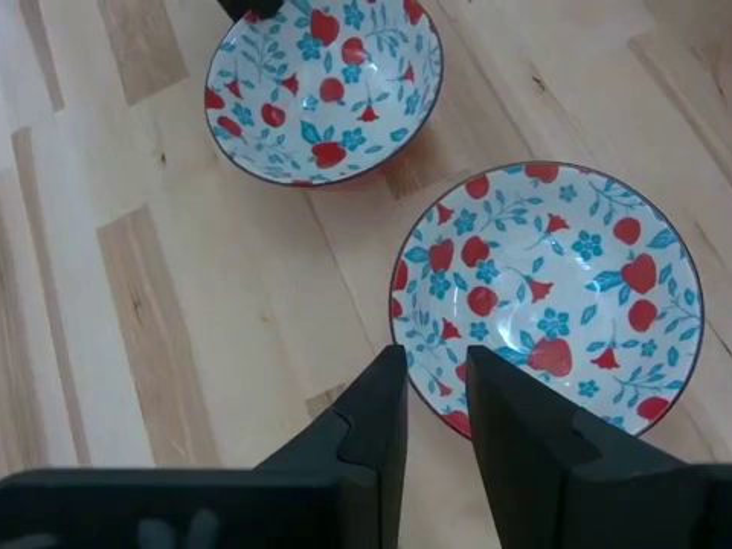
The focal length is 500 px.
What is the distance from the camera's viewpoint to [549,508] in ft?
0.203

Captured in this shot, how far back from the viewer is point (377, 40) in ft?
0.892

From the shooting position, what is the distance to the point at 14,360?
30.5 cm

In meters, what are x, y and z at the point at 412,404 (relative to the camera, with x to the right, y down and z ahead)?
(0.024, 0.065, 0.247)

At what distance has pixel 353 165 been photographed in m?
0.269

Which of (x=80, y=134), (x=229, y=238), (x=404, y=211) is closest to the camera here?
(x=404, y=211)

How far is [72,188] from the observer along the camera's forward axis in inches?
12.95

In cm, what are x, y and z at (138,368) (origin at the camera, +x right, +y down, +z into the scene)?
(-12.9, 5.3, 28.6)

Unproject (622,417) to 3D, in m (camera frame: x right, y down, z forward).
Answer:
(0.098, 0.054, 0.182)

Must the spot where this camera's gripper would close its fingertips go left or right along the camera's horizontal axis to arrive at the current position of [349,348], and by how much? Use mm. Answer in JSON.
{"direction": "left", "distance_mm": 24}

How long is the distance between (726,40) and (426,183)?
18.0 centimetres

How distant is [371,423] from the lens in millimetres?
70

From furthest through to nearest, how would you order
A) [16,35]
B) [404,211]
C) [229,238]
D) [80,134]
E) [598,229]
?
[16,35], [80,134], [229,238], [404,211], [598,229]

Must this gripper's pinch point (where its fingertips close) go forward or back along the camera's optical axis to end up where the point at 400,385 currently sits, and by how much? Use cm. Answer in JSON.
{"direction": "back", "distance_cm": 2.5}

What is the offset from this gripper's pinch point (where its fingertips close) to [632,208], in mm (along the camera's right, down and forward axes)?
(93, -46, 88)

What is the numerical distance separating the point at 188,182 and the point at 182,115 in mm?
49

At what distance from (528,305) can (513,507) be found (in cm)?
17.3

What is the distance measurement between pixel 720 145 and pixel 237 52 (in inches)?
10.07

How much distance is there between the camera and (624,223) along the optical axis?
0.202 m

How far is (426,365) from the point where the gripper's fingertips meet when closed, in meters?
0.098

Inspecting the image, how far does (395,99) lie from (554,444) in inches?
9.65

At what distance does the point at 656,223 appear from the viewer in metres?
0.191

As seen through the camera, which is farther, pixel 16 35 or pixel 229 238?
pixel 16 35

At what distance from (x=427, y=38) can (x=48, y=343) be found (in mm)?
278

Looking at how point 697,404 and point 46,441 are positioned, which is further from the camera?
point 46,441

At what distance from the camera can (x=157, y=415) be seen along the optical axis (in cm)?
27.6

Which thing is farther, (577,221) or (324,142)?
(324,142)
